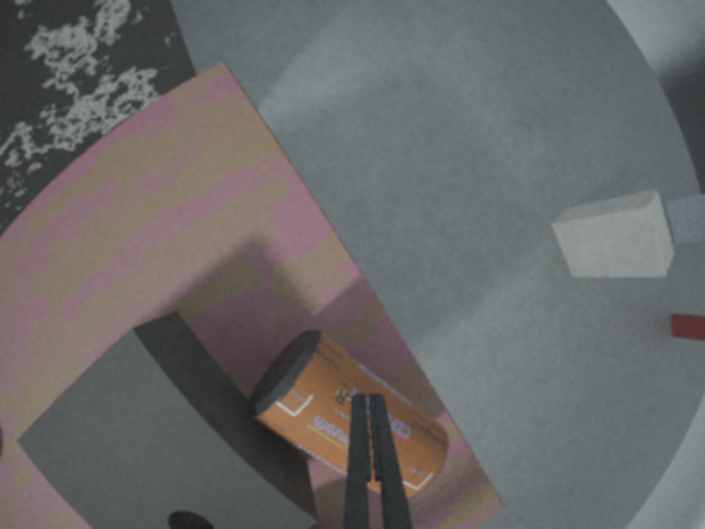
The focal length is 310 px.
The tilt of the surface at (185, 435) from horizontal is 0°.
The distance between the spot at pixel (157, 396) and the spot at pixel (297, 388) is 71 mm.
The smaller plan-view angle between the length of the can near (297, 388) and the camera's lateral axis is 41°.
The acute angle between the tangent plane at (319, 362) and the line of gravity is 48°.
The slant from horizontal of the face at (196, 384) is 90°.
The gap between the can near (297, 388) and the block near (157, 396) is 8 mm.
